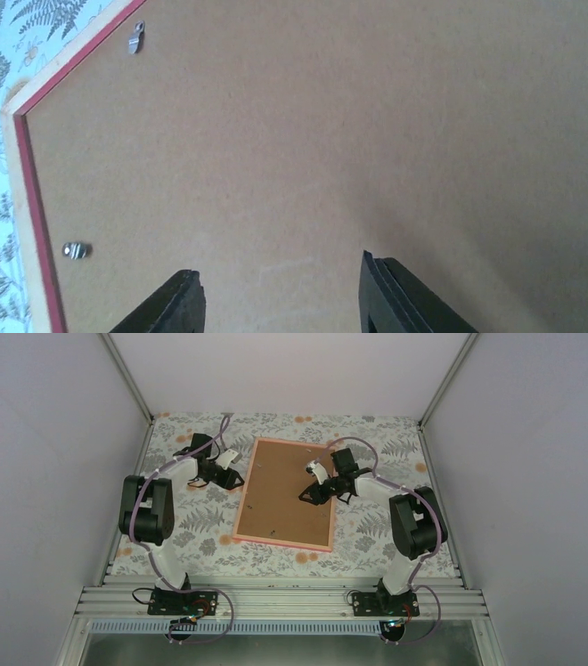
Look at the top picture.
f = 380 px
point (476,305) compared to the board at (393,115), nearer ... point (476,305)
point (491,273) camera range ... 142 mm
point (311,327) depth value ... 162 mm
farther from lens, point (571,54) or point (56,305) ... point (56,305)
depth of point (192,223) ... 196 mm
